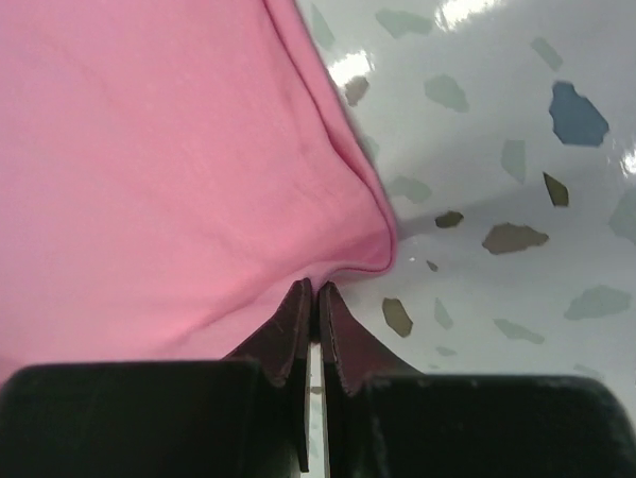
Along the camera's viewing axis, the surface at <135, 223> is 24 centimetres out.
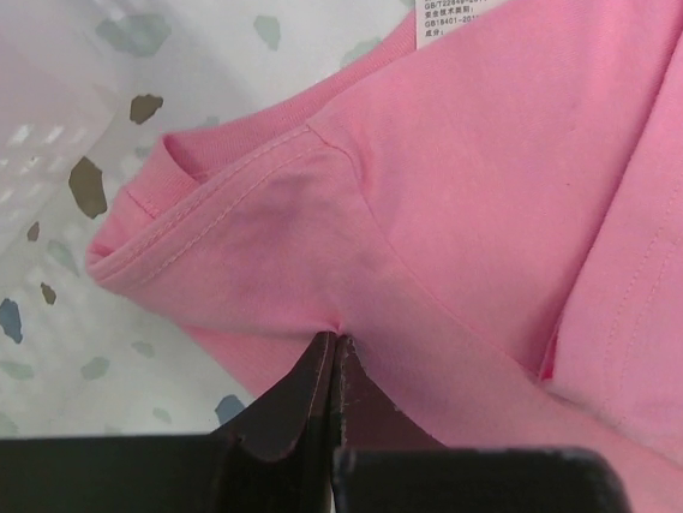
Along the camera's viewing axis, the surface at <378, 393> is 10 centimetres out.
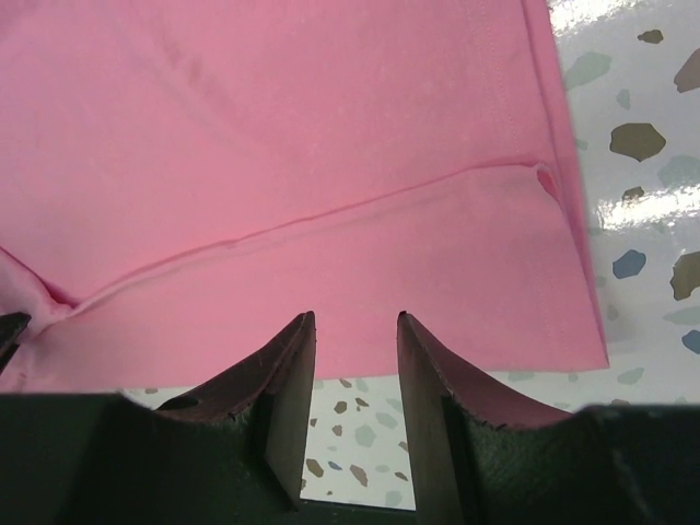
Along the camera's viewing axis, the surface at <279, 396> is 8 centimetres out.
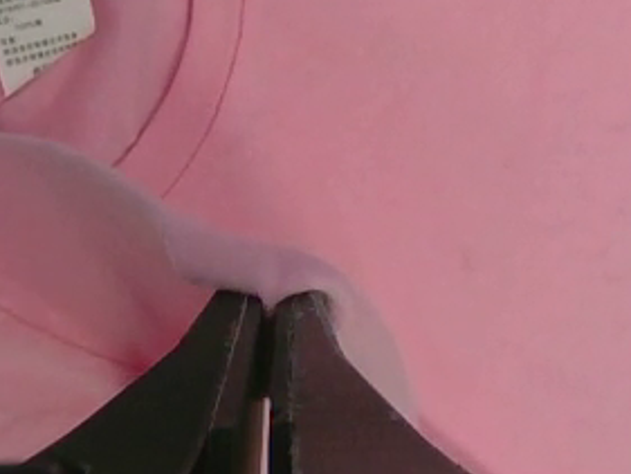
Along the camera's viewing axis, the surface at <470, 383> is 37 centimetres out.
